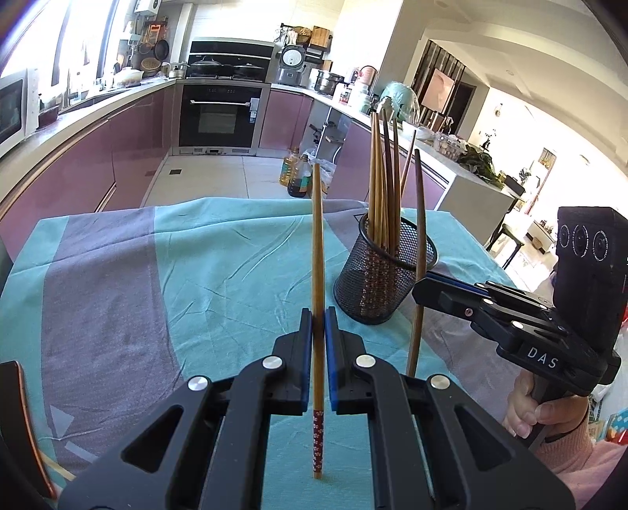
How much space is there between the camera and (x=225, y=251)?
0.253 metres

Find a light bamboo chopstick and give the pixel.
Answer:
(318, 251)

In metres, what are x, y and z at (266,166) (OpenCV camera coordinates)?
(-0.442, -0.783, 2.088)

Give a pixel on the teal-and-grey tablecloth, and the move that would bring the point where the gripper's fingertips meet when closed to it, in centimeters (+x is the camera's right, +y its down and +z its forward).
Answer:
(219,266), offset (-9.7, -2.0, 10.6)

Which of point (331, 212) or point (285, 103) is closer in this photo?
point (331, 212)

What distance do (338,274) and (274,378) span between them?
0.204 metres

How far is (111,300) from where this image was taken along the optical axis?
0.542ft

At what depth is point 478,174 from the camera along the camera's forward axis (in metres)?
0.796

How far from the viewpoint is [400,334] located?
22.8cm

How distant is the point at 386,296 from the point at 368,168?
998 mm

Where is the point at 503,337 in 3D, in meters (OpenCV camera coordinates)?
(0.116, 0.052, 0.107)

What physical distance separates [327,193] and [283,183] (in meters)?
0.485

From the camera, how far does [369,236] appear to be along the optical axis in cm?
20.0

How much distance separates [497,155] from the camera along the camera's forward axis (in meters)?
3.150

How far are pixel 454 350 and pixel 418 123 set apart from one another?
1.734 metres

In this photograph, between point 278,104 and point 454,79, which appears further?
point 454,79

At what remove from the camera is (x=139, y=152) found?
1.075 meters

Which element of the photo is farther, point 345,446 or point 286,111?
point 286,111

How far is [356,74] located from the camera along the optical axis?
1.431 m
